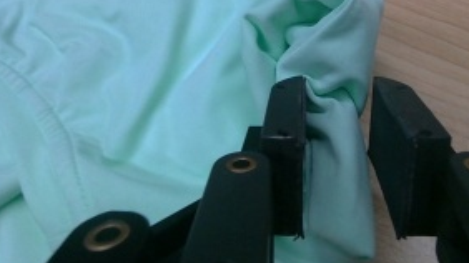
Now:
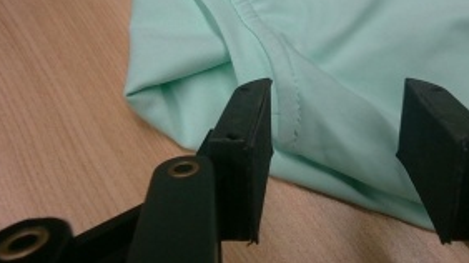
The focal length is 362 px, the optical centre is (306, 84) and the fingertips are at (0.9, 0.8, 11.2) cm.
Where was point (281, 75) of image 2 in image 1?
[67, 189]
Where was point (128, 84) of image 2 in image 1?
out of view
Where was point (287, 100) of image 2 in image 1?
[75, 214]
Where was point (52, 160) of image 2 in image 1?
out of view
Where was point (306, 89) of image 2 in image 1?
[93, 194]
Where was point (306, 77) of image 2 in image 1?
[93, 182]
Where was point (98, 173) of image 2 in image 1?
out of view
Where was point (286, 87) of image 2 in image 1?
[72, 200]
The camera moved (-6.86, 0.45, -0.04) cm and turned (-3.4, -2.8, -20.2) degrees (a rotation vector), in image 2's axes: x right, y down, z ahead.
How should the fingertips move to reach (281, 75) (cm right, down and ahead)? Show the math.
In image 1: (67, 189)
Lens distortion: small
With the camera's turn undone = (67, 189) rotated by (3.4, 2.8, 20.2) degrees = (76, 82)
Shift in x = 76 - 281 = -205 px
Pixels from centre = 76 - 306 = -230 px
Depth = (focal length * move right - pixels from centre * move ahead) / shift = (362 * (-6.86) - (-230) * (-0.04)) / (-205) = (-2483.32 - 9.2) / (-205) = -2492.52 / (-205) = 12.2 cm
Right of the camera = (x - centre x) * depth / focal length = (281 - 306) * 12.2 / 362 = -0.8 cm
Down from the camera = (y - centre y) * depth / focal length = (75 - 84) * 12.2 / 362 = -0.3 cm
Offset = (right, down, depth) - fingertips = (-0.8, -0.3, 12.2) - (0.9, 0.8, 11.2) = (-1.7, -1.1, 1.0) cm
Between the fingers? maybe
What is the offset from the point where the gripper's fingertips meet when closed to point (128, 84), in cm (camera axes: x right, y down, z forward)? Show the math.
In image 1: out of view, so can't triangulate
Estimated depth ≈ 11.6 cm
Right of the camera = (x - centre x) * depth / focal length = (128 - 306) * 11.6 / 362 = -5.7 cm
Down from the camera = (y - centre y) * depth / focal length = (84 - 84) * 11.6 / 362 = 0.0 cm
Offset = (right, down, depth) - fingertips = (-5.7, 0.0, 11.6) - (0.9, 0.8, 11.2) = (-6.6, -0.8, 0.4) cm
Between the fingers? no
